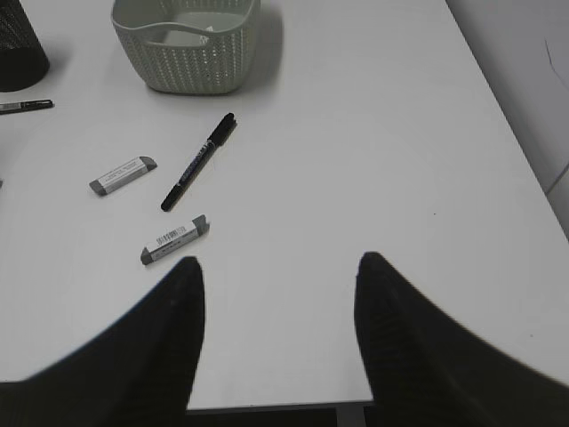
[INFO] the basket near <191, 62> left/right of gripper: left
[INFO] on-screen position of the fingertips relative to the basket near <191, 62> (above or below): below
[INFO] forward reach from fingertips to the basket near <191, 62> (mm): 383
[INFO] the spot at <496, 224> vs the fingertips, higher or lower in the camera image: higher
